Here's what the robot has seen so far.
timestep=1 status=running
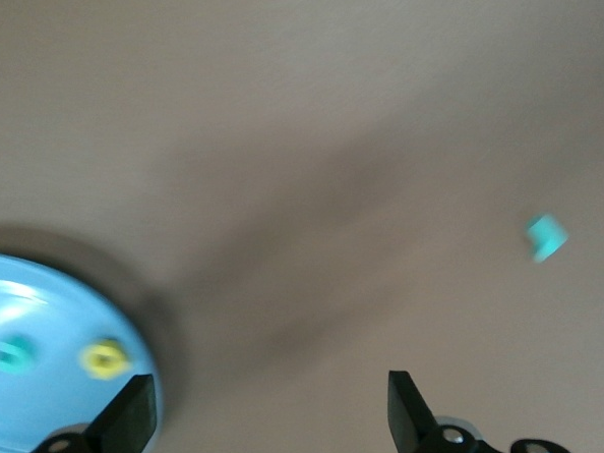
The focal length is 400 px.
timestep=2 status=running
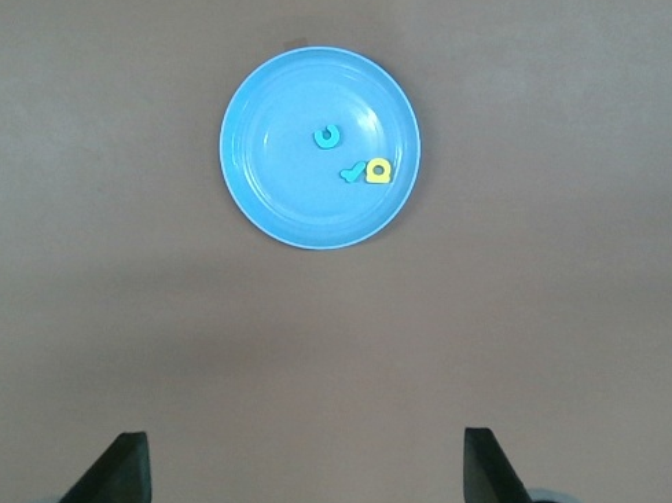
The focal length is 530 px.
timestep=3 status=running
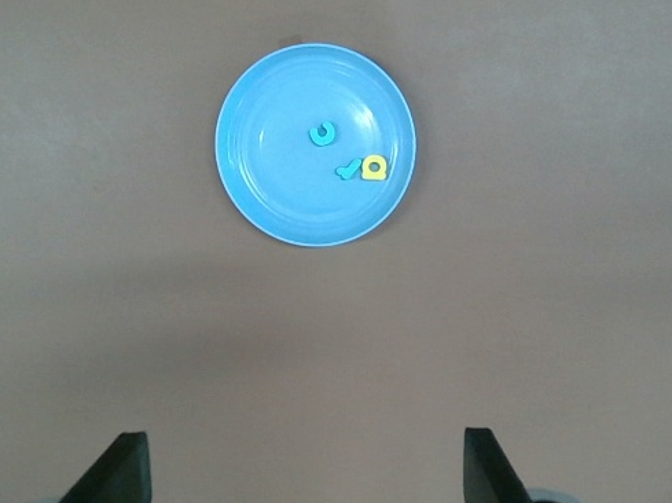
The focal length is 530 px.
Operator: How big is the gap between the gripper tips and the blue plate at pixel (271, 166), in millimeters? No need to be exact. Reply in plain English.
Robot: The distance separating the blue plate at pixel (271, 166) from the fingertips is 412 mm.
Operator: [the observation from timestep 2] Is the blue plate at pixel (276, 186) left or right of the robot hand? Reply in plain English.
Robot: Relative to the gripper, the blue plate at pixel (276, 186) is on the left.
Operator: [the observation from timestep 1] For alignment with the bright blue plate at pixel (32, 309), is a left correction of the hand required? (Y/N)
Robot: Y
